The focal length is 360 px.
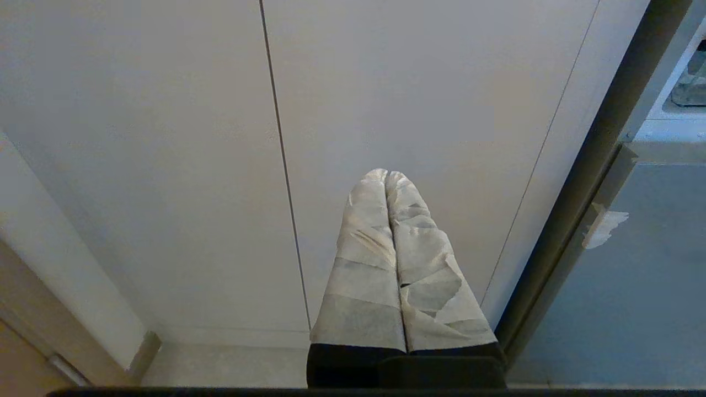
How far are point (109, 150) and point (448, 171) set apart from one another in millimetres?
746

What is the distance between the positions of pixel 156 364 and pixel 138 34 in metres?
1.130

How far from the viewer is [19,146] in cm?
82.0

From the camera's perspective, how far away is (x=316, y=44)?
1.981ft

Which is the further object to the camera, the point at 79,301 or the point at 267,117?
the point at 79,301

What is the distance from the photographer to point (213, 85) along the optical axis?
26.35 inches

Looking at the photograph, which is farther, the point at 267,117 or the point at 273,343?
the point at 273,343

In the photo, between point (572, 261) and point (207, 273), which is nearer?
point (572, 261)

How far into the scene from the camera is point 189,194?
85.6cm

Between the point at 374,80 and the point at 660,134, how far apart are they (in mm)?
546

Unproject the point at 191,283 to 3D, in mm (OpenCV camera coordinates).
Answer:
(-486, 247, 1102)

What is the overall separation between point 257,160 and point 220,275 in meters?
0.455

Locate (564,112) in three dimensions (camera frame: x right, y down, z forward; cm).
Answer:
(40.1, -17.0, 65.8)

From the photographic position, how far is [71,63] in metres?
0.667

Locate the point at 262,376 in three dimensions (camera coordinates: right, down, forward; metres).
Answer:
(-0.291, 0.580, 1.197)

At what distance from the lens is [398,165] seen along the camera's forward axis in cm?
73.3

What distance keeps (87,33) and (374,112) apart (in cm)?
52.5

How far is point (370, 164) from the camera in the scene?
73.7 centimetres

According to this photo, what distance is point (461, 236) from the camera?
879 millimetres

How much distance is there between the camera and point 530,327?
3.017 feet

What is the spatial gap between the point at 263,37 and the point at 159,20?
17.8cm
